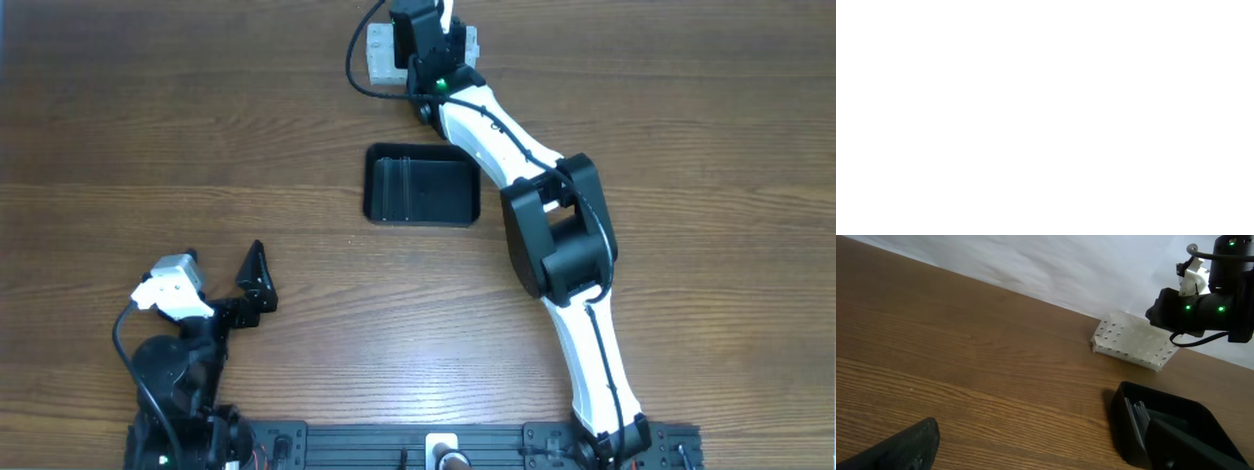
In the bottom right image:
Query: Give me the width of the rack located at (1133, 343), please.
Result: 10.4cm
Query: Report the depth value at the rack located at (1133, 343).
Result: 47.1cm
Query: What's the real length of the rack located at (1133, 343), longest dimension?
Result: 18.5cm
